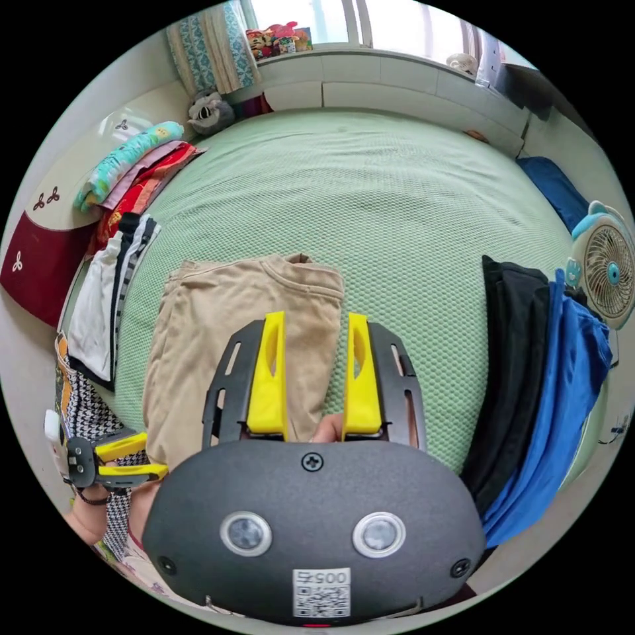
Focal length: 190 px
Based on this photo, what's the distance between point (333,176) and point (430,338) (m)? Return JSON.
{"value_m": 0.324}
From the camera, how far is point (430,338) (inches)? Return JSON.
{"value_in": 6.8}
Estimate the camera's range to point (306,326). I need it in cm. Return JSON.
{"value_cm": 19.4}
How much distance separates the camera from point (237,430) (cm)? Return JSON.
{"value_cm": 5.6}
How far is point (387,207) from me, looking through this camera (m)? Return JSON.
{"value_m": 0.244}
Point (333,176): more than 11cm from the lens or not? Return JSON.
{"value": true}
